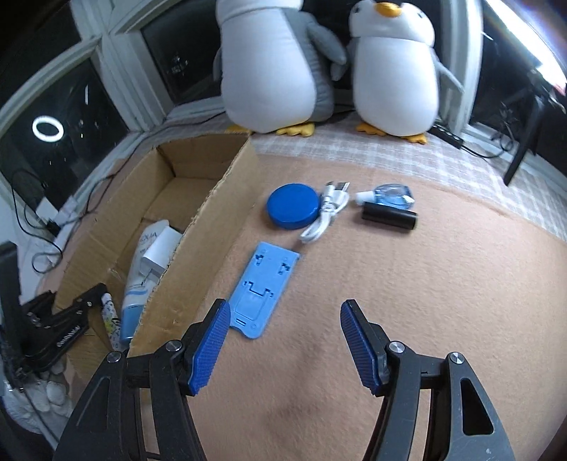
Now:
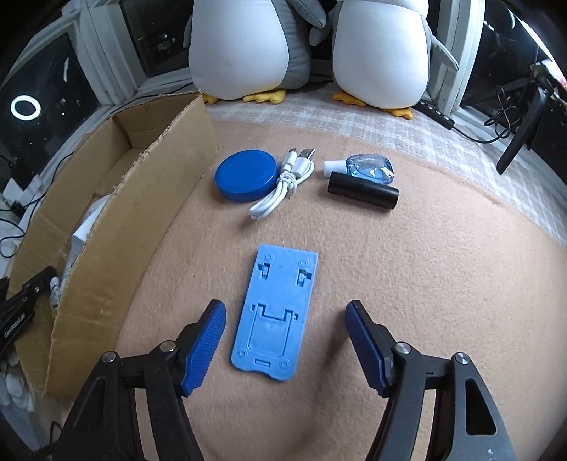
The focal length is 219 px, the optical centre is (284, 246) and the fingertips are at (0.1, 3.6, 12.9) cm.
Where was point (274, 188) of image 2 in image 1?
[318, 217]
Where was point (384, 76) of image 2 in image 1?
[399, 107]
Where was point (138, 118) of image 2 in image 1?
[183, 150]
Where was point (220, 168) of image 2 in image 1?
[270, 200]
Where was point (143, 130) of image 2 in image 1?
[188, 162]
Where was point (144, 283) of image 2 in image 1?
[207, 298]
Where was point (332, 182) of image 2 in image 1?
[364, 211]
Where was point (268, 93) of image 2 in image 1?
[299, 127]
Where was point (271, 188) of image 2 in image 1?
[316, 216]
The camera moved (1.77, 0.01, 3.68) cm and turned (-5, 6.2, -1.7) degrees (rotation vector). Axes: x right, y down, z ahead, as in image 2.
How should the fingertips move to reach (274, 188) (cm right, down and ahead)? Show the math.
Same point in image 1: (318, 217)
Lens distortion: too large to triangulate
Depth by eye ≈ 16.2 cm
Right of the camera = (x - centre x) × depth / focal length = (274 - 284) × 16.2 / 219 = -0.7 cm
Down from the camera = (y - centre y) × depth / focal length = (188 - 246) × 16.2 / 219 = -4.3 cm
Offset = (right, down, depth) - fingertips = (-0.7, -4.3, 16.2) - (0.1, 3.6, 12.9) = (-0.8, -7.9, 3.3) cm
Between the fingers? no
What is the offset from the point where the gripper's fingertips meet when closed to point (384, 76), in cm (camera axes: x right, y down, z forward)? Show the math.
Same point in image 1: (399, 107)
Lens distortion: too large to triangulate
Depth by eye ≈ 16.4 cm
Right of the camera ≈ 10.7 cm
Down from the camera ≈ -18.4 cm
Offset = (right, down, depth) - fingertips = (10.7, -18.4, 16.4) - (0.1, 3.6, 12.9) = (10.6, -22.0, 3.5) cm
Between the fingers? no
